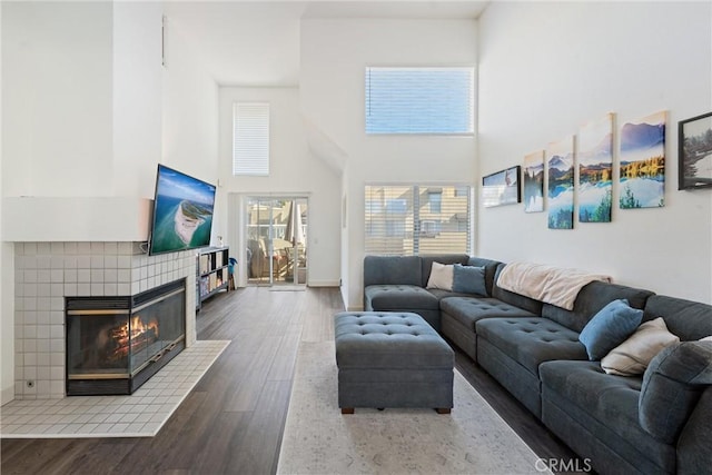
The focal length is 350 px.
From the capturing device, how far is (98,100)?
2.80 m

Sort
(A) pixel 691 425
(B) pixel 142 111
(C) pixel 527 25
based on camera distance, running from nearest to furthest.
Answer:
(A) pixel 691 425, (B) pixel 142 111, (C) pixel 527 25

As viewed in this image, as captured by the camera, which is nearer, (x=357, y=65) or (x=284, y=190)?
(x=357, y=65)

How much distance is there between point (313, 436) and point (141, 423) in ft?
3.91

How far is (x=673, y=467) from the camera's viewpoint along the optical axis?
143 cm

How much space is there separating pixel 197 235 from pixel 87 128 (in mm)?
1401

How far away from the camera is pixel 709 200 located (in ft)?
6.88

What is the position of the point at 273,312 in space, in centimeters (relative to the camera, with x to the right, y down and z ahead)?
(-129, 116, 546)

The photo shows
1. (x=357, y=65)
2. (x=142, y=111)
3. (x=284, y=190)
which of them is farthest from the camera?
(x=284, y=190)

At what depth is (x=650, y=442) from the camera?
4.89 feet

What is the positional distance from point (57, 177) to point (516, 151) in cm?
468

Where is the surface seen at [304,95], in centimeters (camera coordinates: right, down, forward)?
(-80, -219, 540)

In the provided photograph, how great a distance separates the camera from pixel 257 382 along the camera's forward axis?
9.79 ft

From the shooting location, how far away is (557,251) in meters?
3.52

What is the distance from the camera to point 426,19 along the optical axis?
5.41 m

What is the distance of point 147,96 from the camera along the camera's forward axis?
11.4ft

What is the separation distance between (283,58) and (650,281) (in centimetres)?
637

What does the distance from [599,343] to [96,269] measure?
11.9 ft

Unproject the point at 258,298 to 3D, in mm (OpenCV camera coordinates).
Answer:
(-1811, 1138, 6523)

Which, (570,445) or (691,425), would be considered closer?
(691,425)

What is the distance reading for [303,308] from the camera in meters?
5.66

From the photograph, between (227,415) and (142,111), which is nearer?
(227,415)

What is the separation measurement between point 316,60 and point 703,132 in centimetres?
474
